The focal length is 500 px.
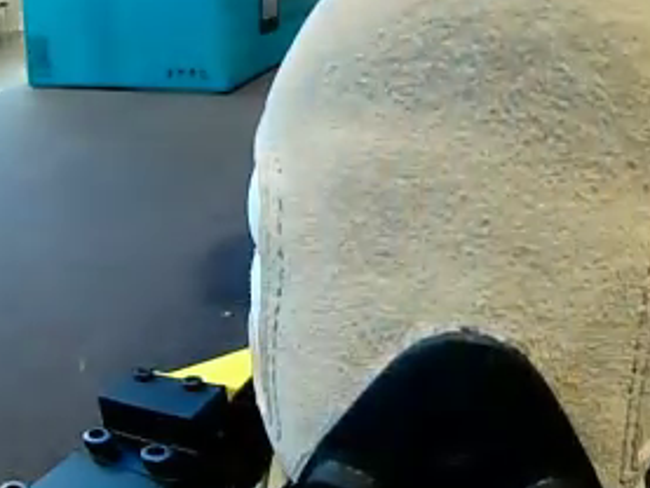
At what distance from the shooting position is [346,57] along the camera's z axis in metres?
0.06

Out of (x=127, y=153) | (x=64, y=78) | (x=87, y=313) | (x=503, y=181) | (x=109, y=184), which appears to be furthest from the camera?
(x=64, y=78)

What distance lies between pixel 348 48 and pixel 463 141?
20 millimetres

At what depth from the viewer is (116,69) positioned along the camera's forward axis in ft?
1.53

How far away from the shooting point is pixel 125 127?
0.37 metres

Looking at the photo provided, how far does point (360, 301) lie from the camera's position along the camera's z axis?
0.07 meters

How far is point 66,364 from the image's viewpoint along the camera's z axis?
0.518 ft

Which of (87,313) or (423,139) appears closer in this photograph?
(423,139)

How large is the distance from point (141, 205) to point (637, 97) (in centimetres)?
25.0

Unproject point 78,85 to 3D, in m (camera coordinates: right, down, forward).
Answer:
(-0.289, -0.158, 0.494)

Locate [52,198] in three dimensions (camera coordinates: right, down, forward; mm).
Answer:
(-167, -19, 268)

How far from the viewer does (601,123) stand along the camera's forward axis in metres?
0.06

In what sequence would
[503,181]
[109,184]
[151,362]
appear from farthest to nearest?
[109,184], [151,362], [503,181]

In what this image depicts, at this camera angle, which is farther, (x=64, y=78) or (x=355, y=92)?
(x=64, y=78)

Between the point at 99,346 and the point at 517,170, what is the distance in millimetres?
160

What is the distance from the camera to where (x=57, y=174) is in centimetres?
29.7

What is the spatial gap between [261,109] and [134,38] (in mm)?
170

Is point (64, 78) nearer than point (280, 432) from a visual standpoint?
No

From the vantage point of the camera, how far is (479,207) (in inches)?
2.39

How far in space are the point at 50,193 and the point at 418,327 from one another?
28.1 centimetres

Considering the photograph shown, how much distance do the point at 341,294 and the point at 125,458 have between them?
4.8 cm

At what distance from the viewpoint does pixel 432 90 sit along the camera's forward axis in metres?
0.06

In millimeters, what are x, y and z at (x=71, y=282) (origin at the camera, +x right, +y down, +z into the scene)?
(-113, 21, 198)
